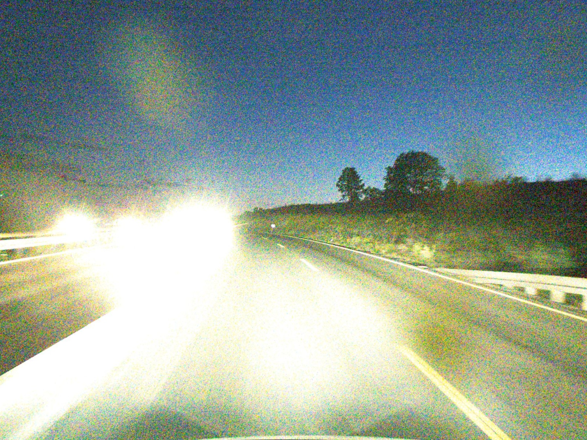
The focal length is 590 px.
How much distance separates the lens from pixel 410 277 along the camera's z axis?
1796cm

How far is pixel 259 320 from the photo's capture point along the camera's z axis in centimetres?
950

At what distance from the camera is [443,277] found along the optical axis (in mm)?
18470

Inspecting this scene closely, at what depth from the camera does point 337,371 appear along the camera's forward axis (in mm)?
6201

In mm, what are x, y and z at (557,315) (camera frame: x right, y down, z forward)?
(4697, 1625, 10630)

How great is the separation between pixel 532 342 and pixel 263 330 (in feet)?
12.1

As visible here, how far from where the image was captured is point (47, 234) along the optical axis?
80.1 ft

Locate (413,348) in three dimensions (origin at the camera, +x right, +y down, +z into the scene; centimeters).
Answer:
(151, 154, 749)

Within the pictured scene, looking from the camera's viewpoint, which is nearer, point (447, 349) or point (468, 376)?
point (468, 376)

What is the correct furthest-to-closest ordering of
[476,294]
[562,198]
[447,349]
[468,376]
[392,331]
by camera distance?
[562,198] > [476,294] > [392,331] > [447,349] > [468,376]

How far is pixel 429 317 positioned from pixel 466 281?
7686mm

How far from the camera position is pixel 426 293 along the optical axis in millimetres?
13687

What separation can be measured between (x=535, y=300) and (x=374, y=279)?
5.14 meters

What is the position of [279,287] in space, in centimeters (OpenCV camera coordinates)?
(-34, 157, 1446)

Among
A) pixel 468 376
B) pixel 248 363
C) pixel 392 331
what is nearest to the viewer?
pixel 468 376

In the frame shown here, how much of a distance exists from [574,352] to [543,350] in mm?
372

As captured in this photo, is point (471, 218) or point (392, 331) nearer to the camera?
point (392, 331)

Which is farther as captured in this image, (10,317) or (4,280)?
(4,280)

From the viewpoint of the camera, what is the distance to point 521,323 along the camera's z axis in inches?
381

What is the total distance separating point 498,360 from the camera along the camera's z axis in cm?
697

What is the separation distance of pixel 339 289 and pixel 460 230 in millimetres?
27980

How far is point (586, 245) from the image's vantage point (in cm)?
2456

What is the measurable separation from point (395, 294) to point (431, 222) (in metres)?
37.5
